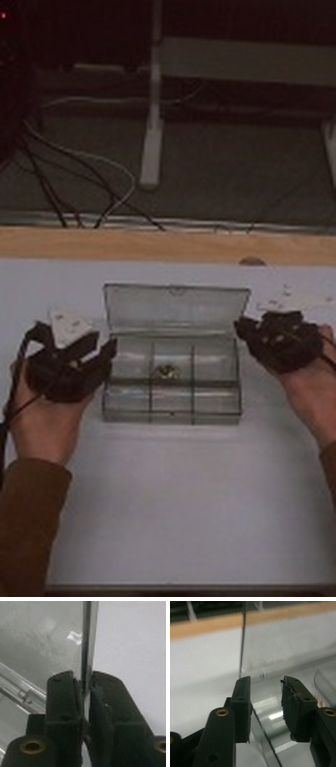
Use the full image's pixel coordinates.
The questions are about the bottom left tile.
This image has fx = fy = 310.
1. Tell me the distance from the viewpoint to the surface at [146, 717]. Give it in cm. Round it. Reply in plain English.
The z-distance from the camera to the surface at [146, 717] is 20 centimeters.
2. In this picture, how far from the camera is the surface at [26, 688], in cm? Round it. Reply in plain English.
From the lens, the surface at [26, 688] is about 14 centimeters away.
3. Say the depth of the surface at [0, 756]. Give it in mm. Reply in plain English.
The distance from the camera to the surface at [0, 756] is 170 millimeters.
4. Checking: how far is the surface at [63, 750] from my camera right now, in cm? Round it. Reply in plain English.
From the lens, the surface at [63, 750] is about 7 centimeters away.
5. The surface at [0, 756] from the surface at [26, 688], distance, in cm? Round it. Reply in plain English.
As the crow flies, the surface at [0, 756] to the surface at [26, 688] is 5 centimeters.
